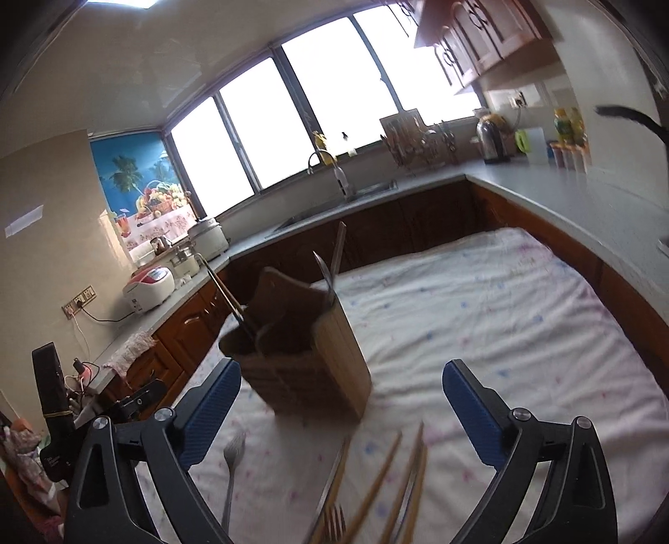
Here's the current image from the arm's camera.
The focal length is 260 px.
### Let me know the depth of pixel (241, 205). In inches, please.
Maybe 79.0 in.

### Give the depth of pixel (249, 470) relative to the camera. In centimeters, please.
Close to 25.2 cm.

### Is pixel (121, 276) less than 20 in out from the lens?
nope

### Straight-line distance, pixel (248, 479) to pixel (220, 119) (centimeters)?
About 245.1 cm, straight-line.

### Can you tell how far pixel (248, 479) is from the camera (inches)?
Looks like 9.4 in.

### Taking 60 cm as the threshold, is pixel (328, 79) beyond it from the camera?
yep

